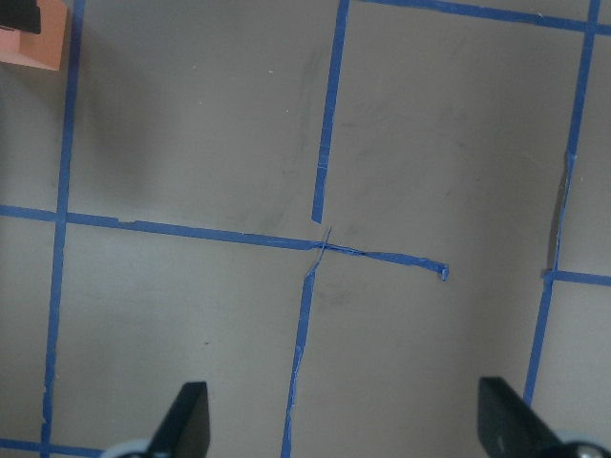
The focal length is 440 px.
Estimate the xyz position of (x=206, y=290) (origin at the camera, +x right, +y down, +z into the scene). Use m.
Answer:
(-0.099, 0.059, 0.437)

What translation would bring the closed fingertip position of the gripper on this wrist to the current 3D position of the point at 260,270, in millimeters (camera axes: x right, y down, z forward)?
(-58, -18, 276)

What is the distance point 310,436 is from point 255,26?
1.337ft

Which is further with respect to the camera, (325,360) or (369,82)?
(325,360)

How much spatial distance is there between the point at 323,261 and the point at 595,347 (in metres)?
0.293

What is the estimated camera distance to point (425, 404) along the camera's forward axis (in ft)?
1.488

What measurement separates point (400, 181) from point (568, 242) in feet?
0.589

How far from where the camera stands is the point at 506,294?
443mm

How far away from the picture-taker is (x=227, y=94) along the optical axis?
0.418 m

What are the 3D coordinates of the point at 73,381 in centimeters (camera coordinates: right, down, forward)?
(-23.5, 15.1, 44.4)

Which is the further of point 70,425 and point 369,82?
point 70,425

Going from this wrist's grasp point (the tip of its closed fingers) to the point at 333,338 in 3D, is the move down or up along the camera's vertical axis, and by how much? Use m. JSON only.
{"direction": "down", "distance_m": 0.050}

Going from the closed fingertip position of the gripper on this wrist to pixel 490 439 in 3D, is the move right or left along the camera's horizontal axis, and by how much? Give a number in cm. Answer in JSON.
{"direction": "right", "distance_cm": 4.4}

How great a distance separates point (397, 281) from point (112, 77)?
336 millimetres

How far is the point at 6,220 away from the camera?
0.426m

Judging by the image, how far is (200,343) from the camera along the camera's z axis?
443 mm

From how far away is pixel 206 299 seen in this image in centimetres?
43.8

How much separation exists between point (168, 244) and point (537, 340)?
0.382 meters

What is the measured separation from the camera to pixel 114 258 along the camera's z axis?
0.432 metres

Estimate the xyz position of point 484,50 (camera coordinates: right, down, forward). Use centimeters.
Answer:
(16.8, -17.1, 41.8)

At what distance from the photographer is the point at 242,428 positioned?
0.453 meters

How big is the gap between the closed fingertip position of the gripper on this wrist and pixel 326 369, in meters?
0.299

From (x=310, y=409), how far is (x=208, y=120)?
0.305 metres

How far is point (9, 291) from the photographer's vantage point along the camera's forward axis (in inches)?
17.06
